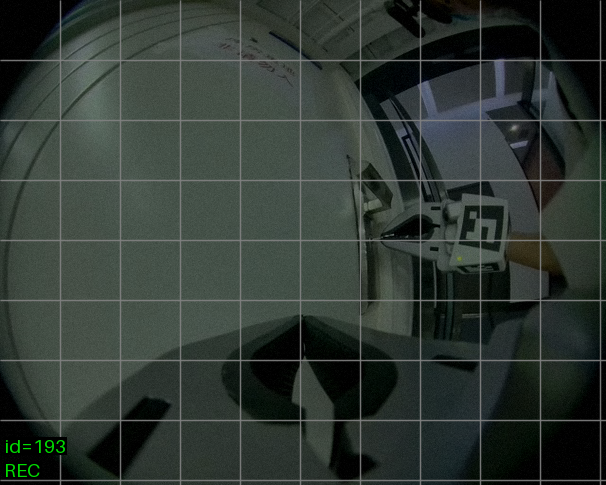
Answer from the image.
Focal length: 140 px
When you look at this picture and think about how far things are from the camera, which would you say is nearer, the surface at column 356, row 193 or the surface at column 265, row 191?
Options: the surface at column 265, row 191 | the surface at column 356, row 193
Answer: the surface at column 265, row 191
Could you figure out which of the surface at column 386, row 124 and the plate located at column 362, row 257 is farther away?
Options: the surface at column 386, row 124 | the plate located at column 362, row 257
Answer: the surface at column 386, row 124
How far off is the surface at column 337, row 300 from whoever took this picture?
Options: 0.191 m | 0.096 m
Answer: 0.191 m
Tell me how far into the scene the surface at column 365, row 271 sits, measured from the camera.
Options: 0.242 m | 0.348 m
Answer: 0.242 m
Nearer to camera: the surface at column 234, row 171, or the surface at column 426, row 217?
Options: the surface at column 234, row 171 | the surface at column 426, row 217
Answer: the surface at column 234, row 171
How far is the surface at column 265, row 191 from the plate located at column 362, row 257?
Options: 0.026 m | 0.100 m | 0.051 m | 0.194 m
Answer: 0.194 m
